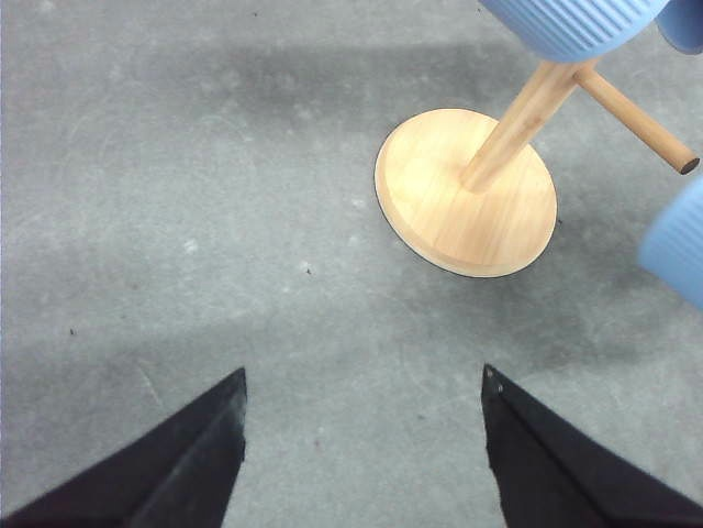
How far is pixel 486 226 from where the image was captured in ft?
1.265

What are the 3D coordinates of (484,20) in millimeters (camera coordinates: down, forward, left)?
(-247, 512, -122)

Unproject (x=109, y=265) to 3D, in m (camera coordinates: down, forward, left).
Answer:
(0.002, 0.321, 0.164)

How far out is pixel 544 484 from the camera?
0.292 ft

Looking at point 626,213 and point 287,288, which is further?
point 626,213

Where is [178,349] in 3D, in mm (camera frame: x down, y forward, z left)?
(53, 309, 115)

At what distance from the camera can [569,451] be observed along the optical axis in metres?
0.088

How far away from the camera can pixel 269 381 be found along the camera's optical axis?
313 millimetres

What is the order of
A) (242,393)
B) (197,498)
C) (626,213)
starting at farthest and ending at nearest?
(626,213), (242,393), (197,498)

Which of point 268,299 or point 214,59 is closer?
point 268,299

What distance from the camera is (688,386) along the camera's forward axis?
0.382 metres

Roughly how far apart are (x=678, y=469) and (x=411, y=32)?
0.424m

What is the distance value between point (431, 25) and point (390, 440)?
0.388 metres

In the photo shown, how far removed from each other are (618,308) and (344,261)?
223 millimetres

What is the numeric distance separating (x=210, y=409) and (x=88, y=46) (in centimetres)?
39.1

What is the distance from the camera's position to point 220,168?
0.369m

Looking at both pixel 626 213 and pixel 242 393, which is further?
pixel 626 213

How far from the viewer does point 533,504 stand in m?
0.094

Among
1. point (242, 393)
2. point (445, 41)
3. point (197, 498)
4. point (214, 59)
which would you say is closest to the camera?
point (197, 498)

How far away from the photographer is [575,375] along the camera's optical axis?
14.32 inches

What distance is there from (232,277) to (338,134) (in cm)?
15.1

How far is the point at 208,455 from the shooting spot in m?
0.096

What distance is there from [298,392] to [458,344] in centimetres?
11.7
